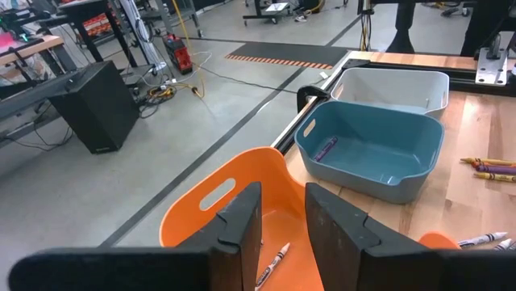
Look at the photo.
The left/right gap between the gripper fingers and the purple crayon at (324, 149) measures 4.4in to the right.
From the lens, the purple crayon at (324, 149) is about 19.7in away.
